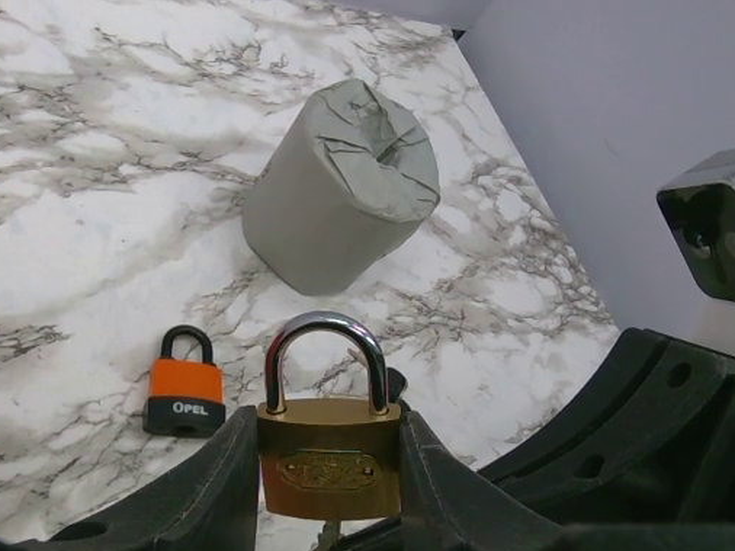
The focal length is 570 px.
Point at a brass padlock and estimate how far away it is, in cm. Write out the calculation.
Pixel: (329, 449)
Endpoints: (259, 415), (400, 415)
Size in the image = 400 - 259 = 141 px
True size: about 3.5 cm
Distance from the camera = focal length * true size / size in the image = 570 * 3.5 / 141 = 14.1 cm
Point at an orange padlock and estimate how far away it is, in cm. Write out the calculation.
Pixel: (183, 406)
Endpoints: (150, 380), (221, 380)
Size in the image = 221 - 150 = 71 px
True size: about 4.1 cm
Distance from the camera = focal length * true size / size in the image = 570 * 4.1 / 71 = 32.9 cm
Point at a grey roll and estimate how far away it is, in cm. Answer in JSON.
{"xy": [347, 186], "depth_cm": 34.1}
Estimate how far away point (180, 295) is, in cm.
38.1
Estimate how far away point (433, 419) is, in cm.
45.1
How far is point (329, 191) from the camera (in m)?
0.348
